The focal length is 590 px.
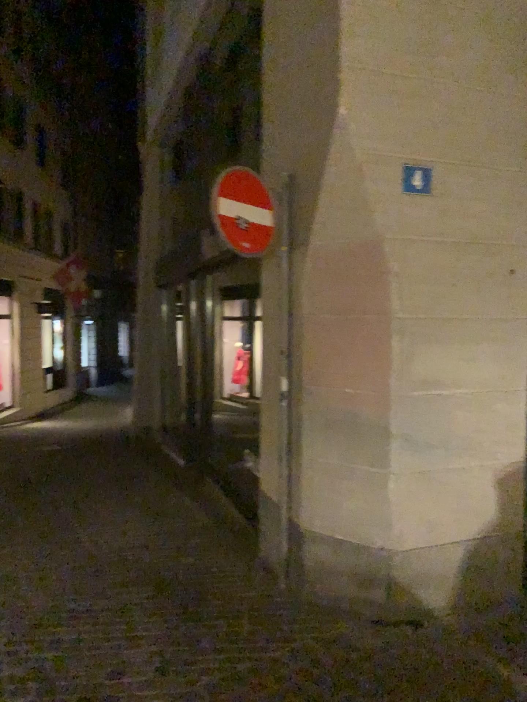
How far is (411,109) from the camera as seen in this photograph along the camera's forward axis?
3281 millimetres

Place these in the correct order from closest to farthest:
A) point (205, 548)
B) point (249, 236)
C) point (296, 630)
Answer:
point (296, 630)
point (249, 236)
point (205, 548)

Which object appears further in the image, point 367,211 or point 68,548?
point 68,548

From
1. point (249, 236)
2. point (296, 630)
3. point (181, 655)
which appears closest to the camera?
point (181, 655)

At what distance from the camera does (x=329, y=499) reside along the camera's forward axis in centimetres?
352

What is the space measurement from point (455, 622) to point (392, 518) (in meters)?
0.66

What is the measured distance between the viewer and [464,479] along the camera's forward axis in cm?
350

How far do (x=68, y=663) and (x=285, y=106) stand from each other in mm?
3216

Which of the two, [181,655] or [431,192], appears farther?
[431,192]

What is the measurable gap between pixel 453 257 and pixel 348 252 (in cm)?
61

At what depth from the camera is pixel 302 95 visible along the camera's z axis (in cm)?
350

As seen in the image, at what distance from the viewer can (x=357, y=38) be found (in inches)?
122

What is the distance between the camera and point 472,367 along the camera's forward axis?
346 cm

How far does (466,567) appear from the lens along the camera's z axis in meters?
3.58

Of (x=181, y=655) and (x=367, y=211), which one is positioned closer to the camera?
(x=181, y=655)

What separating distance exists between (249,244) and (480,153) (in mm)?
1449

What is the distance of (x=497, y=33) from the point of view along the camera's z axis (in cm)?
347

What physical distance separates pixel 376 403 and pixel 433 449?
0.46m

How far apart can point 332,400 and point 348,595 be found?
1.15 meters

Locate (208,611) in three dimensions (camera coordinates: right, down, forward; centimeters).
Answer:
(-31, 156, 341)

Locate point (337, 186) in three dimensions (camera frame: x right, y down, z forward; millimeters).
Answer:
(416, -869, 3252)

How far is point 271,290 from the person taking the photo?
12.1ft

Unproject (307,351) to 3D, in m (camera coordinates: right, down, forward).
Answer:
(0.27, 0.05, 3.58)
